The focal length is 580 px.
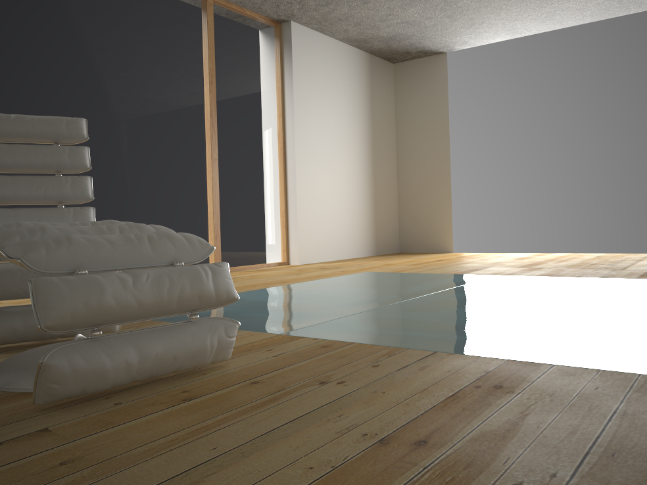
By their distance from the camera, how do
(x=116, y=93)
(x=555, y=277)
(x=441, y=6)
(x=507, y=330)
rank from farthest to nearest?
(x=441, y=6), (x=116, y=93), (x=555, y=277), (x=507, y=330)

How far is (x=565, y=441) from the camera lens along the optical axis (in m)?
1.05

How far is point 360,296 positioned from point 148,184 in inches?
86.5

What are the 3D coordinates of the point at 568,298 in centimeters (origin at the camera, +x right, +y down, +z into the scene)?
(121, 27, 287)

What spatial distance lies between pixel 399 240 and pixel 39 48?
4.85m

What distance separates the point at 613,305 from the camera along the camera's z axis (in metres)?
2.60

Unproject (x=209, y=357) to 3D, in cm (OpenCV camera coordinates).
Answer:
(-31, 32, 162)

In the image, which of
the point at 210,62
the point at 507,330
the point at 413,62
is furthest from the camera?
the point at 413,62

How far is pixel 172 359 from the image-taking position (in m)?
1.53

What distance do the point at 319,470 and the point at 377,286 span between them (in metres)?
2.70

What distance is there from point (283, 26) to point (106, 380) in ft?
16.7

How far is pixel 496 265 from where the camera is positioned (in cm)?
504

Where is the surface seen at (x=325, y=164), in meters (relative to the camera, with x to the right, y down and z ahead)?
(0.02, -0.84, 6.22)

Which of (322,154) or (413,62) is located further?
(413,62)

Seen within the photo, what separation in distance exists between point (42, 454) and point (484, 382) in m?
0.98

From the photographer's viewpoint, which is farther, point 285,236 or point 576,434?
point 285,236

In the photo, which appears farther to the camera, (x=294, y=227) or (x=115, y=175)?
(x=294, y=227)

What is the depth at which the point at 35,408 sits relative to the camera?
4.46 feet

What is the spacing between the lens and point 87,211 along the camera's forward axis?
2721 mm

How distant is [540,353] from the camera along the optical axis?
1.73m

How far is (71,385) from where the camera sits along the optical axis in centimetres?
134

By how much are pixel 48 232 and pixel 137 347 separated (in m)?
0.42

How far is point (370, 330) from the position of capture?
2175mm
